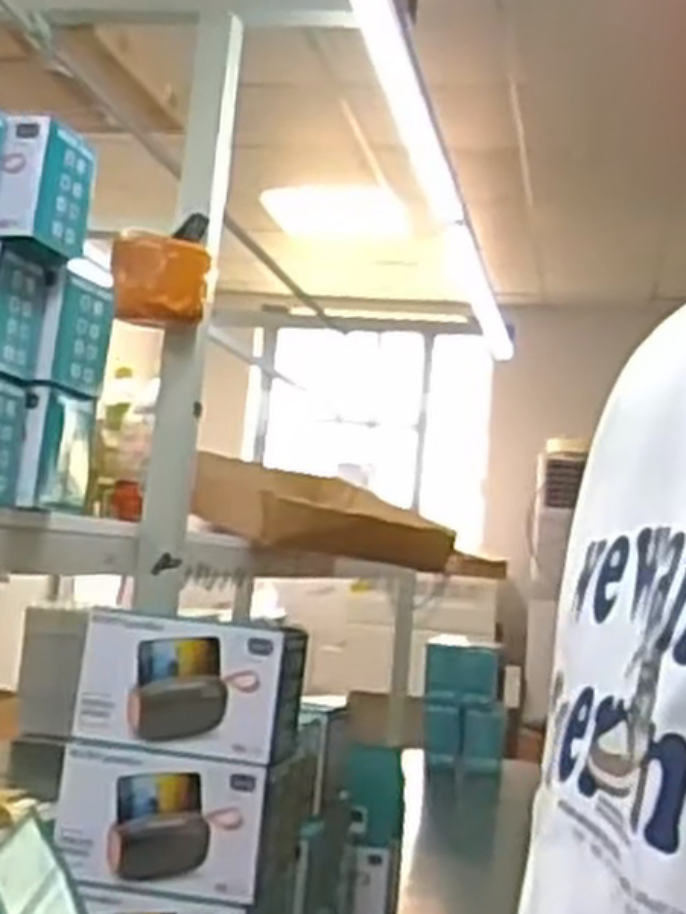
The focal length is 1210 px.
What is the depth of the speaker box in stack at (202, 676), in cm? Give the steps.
Edges: (80, 670), (301, 698)
Actual size ≈ 18.8 cm
Apparent size = √((301 − 80)² + (698 − 670)²) = 223 px
Distance from the camera = focal length × actual size / apparent size = 1210 × 18.8 / 223 = 102.0 cm
